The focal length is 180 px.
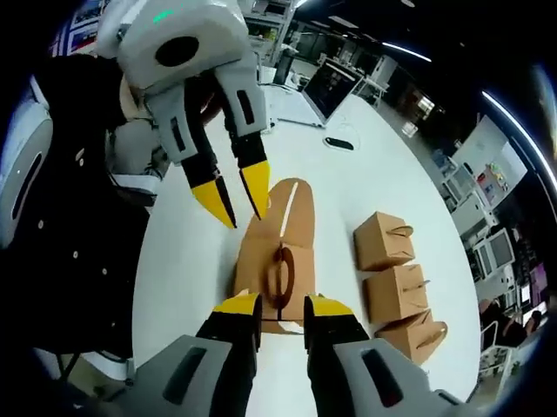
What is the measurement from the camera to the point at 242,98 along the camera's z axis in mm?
110

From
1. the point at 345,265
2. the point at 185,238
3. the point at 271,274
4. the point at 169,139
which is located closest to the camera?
the point at 169,139

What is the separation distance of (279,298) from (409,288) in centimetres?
23.7

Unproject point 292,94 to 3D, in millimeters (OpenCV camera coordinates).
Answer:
(50, -576, 783)

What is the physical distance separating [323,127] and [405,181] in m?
0.41

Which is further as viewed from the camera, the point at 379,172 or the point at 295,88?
the point at 295,88

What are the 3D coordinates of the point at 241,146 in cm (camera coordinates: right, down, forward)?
(-3.0, -4.6, 12.4)

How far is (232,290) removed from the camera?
9.84 inches

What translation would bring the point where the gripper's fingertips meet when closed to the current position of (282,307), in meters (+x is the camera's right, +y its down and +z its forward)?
(-0.012, 0.049, 0.047)

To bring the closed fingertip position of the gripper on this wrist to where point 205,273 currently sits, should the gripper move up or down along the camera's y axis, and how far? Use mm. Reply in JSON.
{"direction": "down", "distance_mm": 44}

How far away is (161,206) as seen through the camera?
294mm

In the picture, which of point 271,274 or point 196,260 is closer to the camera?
point 271,274

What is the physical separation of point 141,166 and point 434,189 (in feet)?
4.74

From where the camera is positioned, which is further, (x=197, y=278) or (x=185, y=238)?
(x=185, y=238)

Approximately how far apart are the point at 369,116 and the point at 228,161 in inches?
42.98

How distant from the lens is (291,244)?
0.22m

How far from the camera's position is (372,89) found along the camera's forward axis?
4.38m

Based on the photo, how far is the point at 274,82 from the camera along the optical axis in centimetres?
86.5

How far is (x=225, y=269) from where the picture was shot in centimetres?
27.2

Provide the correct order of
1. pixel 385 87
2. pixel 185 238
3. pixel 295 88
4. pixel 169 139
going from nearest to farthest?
pixel 169 139 → pixel 185 238 → pixel 295 88 → pixel 385 87

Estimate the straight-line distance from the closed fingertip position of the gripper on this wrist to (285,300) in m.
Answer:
0.06

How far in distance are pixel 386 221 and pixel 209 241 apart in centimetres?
33.3

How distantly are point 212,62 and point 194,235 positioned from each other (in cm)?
26.8

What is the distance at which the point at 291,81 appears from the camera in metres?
0.98

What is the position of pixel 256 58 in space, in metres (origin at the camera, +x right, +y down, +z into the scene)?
(-0.019, -0.109, 0.098)

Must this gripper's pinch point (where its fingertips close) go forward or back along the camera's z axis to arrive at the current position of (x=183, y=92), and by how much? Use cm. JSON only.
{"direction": "back", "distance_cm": 2.9}

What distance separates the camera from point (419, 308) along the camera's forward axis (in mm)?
225
